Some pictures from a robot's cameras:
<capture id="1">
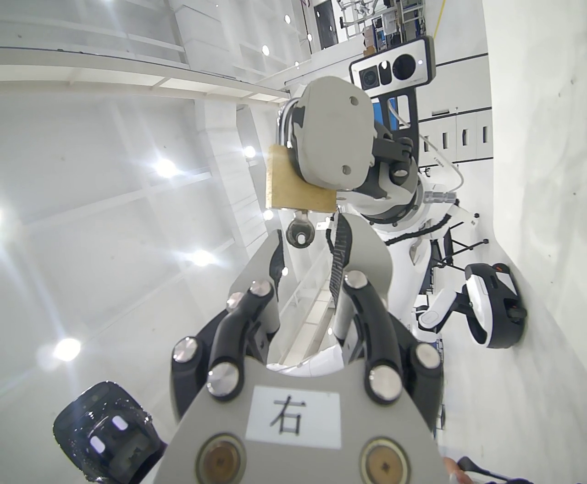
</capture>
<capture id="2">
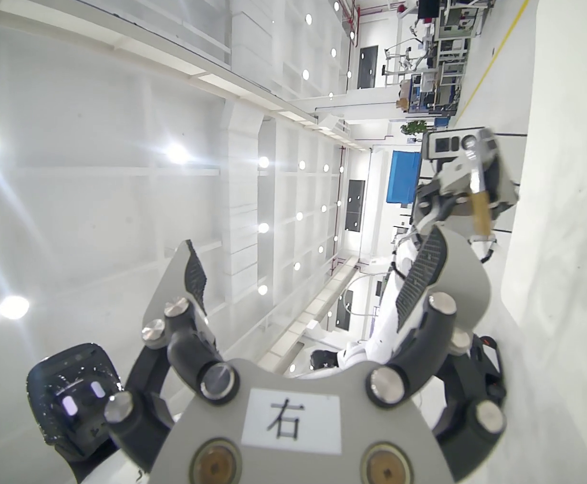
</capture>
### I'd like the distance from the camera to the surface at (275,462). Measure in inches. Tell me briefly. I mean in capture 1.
Roughly 1.7in.

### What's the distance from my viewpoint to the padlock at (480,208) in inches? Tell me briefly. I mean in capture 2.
It's 6.3in away.

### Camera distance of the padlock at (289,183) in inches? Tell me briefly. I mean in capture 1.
The camera is 4.4in from the padlock at (289,183).

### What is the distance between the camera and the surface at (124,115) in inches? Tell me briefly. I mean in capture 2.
Its depth is about 121.9in.

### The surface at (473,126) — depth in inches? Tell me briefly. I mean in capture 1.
61.7in or so.

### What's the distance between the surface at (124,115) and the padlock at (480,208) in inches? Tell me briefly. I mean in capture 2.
roughly 171.2in

